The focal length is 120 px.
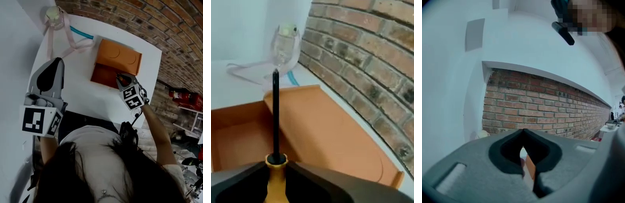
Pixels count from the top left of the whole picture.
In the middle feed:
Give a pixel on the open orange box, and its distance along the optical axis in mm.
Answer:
(234, 137), 179 mm

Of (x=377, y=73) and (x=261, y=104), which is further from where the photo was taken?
(x=377, y=73)

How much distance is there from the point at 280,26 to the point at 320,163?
1.561ft

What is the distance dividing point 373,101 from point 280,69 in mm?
360

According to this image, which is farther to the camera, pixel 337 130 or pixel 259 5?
pixel 259 5

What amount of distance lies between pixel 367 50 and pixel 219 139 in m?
0.448

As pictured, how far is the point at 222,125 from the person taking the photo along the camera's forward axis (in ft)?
0.567

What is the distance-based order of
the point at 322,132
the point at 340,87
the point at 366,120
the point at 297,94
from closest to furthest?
the point at 322,132 < the point at 297,94 < the point at 366,120 < the point at 340,87

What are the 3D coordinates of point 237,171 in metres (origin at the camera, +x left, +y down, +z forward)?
(0.053, 0.054, 0.068)

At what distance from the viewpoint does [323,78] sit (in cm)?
49.9

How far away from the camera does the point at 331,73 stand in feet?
1.531

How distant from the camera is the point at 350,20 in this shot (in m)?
0.367

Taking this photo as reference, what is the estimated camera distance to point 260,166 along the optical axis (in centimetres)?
8.7

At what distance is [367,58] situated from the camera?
1.164 feet

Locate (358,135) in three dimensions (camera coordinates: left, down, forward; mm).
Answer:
(-79, 57, 200)

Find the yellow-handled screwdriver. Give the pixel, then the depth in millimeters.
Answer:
(276,190), 95 millimeters

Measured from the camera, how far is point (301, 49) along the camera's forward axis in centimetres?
58.5

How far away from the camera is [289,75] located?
0.451 metres

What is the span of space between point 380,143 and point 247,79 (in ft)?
1.503
